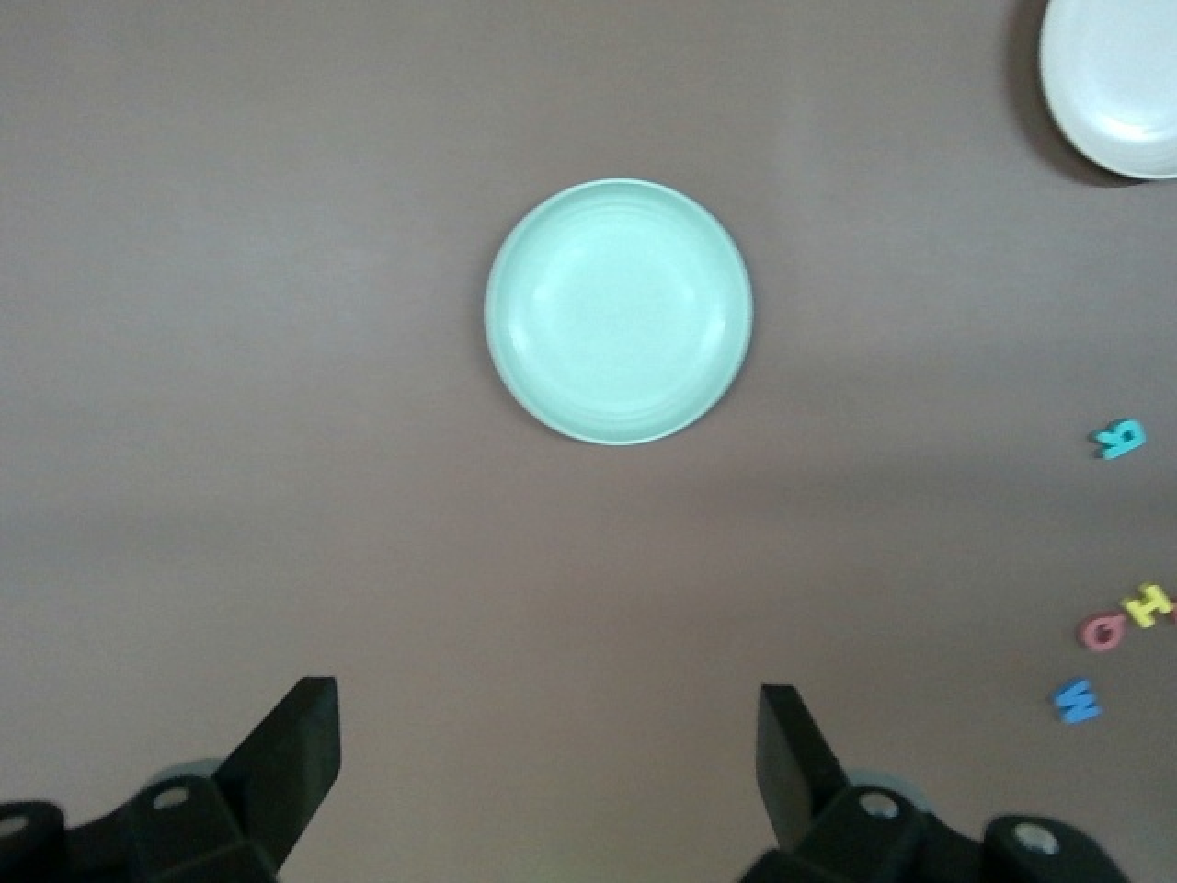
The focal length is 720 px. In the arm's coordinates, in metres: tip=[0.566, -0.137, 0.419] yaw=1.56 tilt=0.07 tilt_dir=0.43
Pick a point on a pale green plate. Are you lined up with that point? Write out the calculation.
Pale green plate: pixel (618, 293)
Spot straight below the gripper: (565, 445)
Error right in the image ~ 0.045 m
Error up in the image ~ 0.121 m
Image right, in the arm's axes = (cos(yaw), sin(yaw)) = (cos(1.56), sin(1.56)) = (0.011, 1.000)
Image up, in the arm's axes = (-sin(yaw), cos(yaw)) = (-1.000, 0.011)
Move = error right * image right + error up * image up = 0.045 * (0.011, 1.000) + 0.121 * (-1.000, 0.011) = (-0.121, 0.046) m
New position = tip + move = (0.566, -0.137) + (-0.121, 0.046) = (0.445, -0.091) m
Distance to move = sqrt((-0.121)**2 + 0.046**2) = 0.129 m
Lined up (within 0.02 m)? 0.129 >= 0.02, so no
